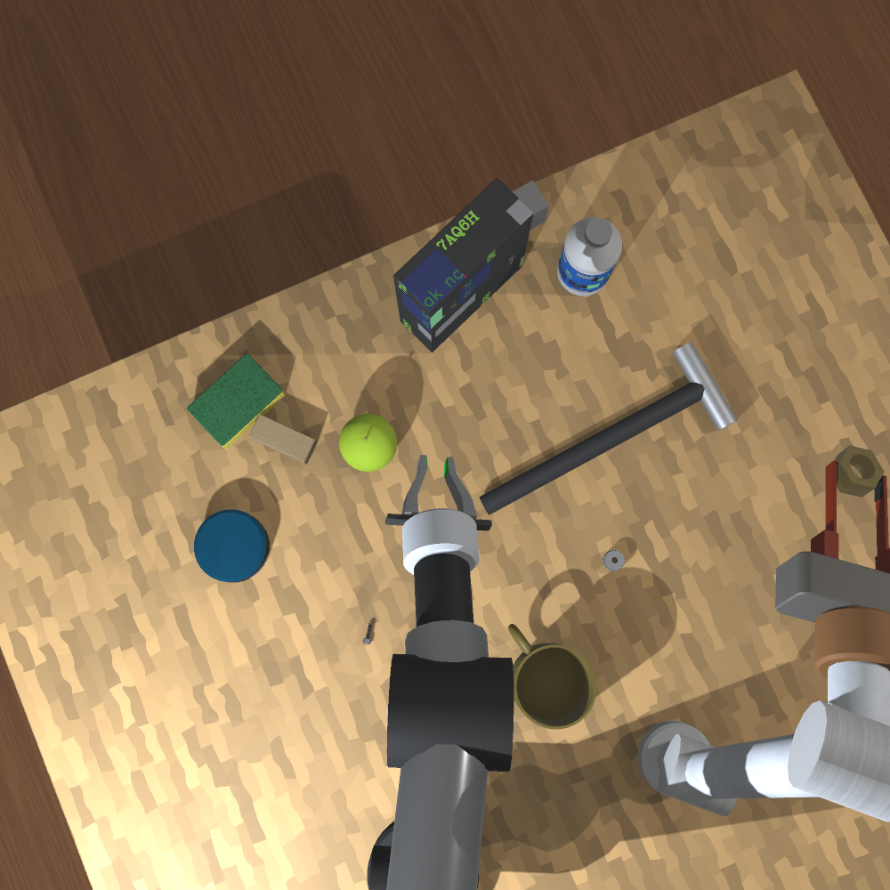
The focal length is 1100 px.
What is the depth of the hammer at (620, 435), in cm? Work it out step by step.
True size ≈ 31.7 cm
Edges: (488, 514), (714, 380)
Size in pixels = sqrt((714 - 488)^2 + (514 - 380)^2) = 263 px
Distance = focal length * true size / size in pixels = 1100 * 31.7 / 263 = 132.6 cm
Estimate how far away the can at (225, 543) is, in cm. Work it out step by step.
True size ≈ 8.8 cm
Edges: (198, 529), (264, 563)
Size in pixels = sqrt((264 - 198)^2 + (563 - 529)^2) = 74 px
Distance = focal length * true size / size in pixels = 1100 * 8.8 / 74 = 130.8 cm
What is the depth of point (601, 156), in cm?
139.8
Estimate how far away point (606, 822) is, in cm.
127.6
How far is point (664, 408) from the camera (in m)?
1.323
